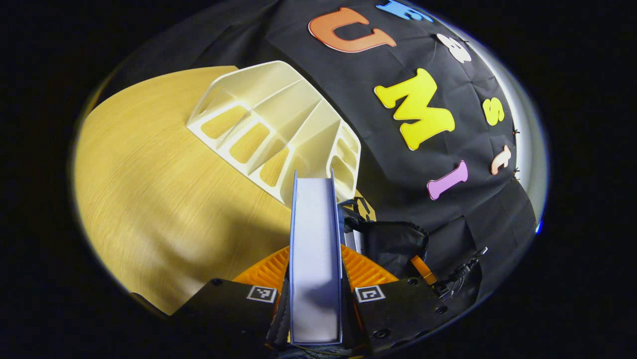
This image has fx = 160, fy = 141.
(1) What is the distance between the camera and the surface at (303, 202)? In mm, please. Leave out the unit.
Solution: 138
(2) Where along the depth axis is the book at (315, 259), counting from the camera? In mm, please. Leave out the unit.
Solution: 104
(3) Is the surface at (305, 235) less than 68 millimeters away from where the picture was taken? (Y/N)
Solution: N.
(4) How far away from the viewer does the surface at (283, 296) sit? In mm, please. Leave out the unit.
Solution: 67
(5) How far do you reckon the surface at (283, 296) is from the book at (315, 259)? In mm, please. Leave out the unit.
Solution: 42
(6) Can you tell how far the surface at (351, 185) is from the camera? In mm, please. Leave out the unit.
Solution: 304
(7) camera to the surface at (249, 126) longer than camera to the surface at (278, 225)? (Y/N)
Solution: Y.
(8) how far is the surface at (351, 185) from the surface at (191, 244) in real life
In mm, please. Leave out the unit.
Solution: 297
